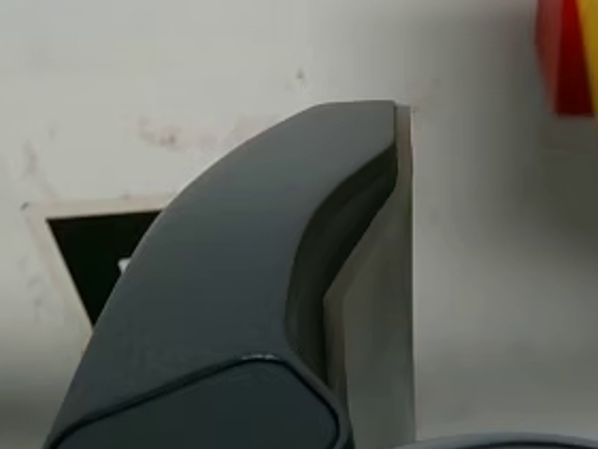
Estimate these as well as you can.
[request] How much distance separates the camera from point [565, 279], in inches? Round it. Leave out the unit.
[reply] 10
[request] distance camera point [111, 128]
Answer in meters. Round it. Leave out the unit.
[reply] 0.24
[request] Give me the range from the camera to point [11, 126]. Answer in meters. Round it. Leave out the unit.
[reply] 0.25
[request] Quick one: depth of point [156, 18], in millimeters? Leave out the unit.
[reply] 220
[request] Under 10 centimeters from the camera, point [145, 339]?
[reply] yes
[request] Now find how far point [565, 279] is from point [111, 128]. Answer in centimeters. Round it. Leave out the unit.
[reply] 14
